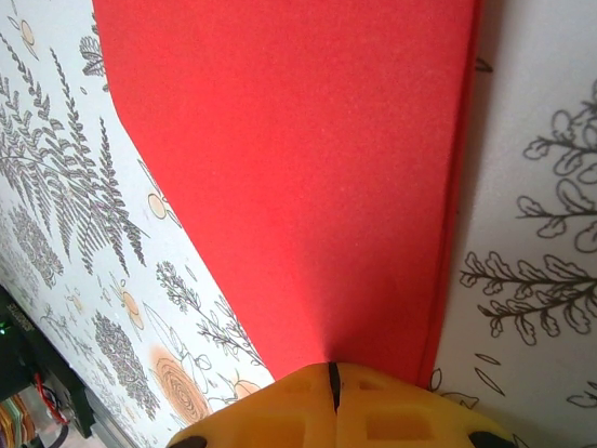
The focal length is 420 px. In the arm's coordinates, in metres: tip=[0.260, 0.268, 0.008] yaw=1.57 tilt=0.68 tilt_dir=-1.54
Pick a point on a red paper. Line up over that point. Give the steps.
Red paper: pixel (289, 96)
Going straight down, the gripper lands at: (342, 379)
Error right in the image ~ -0.009 m
Error up in the image ~ 0.061 m
Image right, in the arm's axes = (cos(yaw), sin(yaw)) = (cos(1.57), sin(1.57)) = (0.001, 1.000)
Image up, in the arm's axes = (-sin(yaw), cos(yaw)) = (-1.000, 0.001)
Move = error right * image right + error up * image up = -0.009 * (0.001, 1.000) + 0.061 * (-1.000, 0.001) = (-0.061, -0.009) m
New position = tip + move = (0.260, 0.268) + (-0.061, -0.009) = (0.199, 0.259) m
Distance to move = sqrt((-0.061)**2 + (-0.009)**2) = 0.062 m
Lined up to begin with (within 0.02 m)? 0.062 >= 0.02, so no
